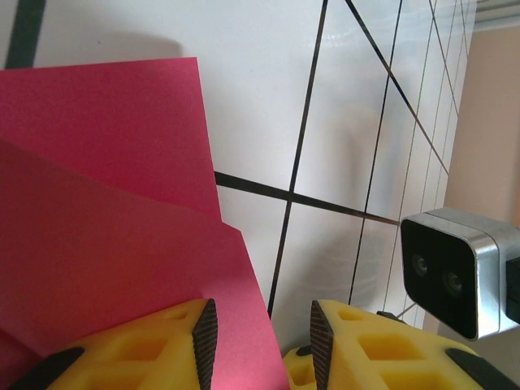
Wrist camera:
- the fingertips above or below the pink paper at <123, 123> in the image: Below.
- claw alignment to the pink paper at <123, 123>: Left 1.2 inches, then up 2.2 inches.
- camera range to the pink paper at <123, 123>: 2.8 inches.
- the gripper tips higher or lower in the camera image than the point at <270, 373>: Higher.
